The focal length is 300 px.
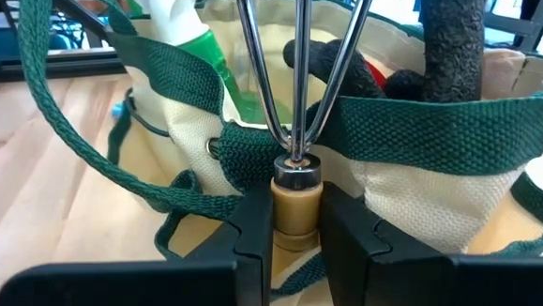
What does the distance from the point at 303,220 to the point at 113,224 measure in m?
0.187

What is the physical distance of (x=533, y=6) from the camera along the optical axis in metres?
2.370

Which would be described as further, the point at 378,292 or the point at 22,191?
the point at 22,191

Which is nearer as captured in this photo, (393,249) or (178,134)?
(393,249)

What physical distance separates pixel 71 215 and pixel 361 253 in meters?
0.244

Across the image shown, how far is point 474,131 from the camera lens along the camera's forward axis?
87 mm

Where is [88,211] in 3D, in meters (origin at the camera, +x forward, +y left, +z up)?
(0.239, 0.143, -0.046)

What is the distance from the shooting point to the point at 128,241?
216 mm

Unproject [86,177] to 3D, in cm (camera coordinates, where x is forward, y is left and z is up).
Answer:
(27.4, 16.6, -2.2)

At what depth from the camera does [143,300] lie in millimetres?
35

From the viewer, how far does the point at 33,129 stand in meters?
0.342

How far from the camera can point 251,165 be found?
11.3 centimetres

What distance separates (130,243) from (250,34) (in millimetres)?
187

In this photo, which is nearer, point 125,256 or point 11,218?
point 125,256

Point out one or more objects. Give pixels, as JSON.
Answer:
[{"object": "fork", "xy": [296, 120]}]

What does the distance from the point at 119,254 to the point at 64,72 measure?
0.393 meters

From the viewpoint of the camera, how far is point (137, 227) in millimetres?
227

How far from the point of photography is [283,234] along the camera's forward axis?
9.9cm
